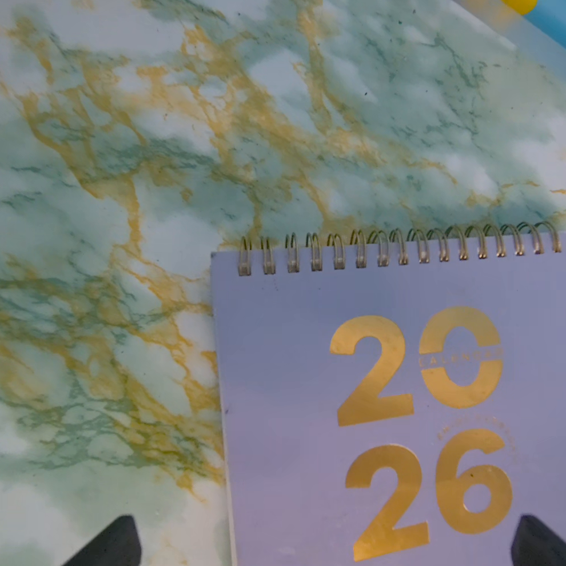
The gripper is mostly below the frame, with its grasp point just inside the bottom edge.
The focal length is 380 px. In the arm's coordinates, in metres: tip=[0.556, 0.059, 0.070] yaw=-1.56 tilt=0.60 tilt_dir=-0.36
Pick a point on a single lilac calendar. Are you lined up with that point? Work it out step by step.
Single lilac calendar: pixel (410, 448)
Spot straight below the gripper: (287, 478)
Error right in the picture ≈ 0.048 m
Error up in the picture ≈ 0.007 m
Picture right, in the arm's axes = (cos(yaw), sin(yaw)) = (cos(-1.56), sin(-1.56)) = (0.011, -1.000)
Picture up, in the arm's axes = (-sin(yaw), cos(yaw)) = (1.000, 0.011)
Move = error right × picture right + error up × picture up = 0.048 × (0.011, -1.000) + 0.007 × (1.000, 0.011) = (0.008, -0.048) m
Target = tip + move = (0.556, 0.059) + (0.008, -0.048) = (0.564, 0.011) m
Distance to move = √(0.008² + (-0.048)²) = 0.049 m
Lined up (within 0.02 m)? 0.049 ≥ 0.02, so no
